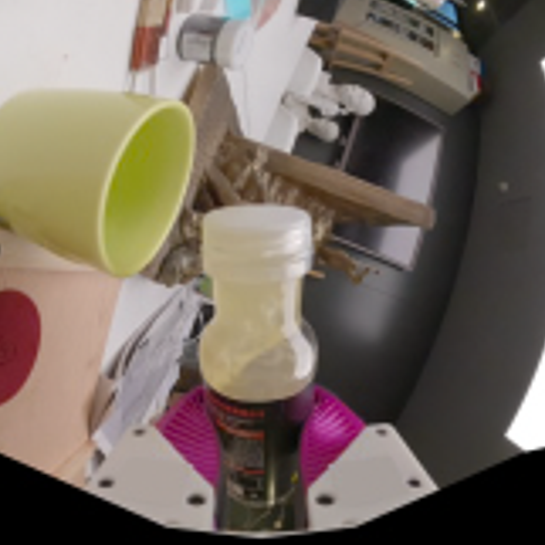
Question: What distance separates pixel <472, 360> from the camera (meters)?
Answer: 2.0

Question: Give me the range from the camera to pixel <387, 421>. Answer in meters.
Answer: 2.6

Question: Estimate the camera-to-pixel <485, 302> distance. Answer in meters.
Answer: 2.1

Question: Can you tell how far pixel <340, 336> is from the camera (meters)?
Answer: 2.5

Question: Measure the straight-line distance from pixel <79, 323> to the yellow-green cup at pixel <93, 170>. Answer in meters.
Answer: 0.2

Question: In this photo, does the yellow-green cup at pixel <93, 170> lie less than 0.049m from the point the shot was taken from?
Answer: no

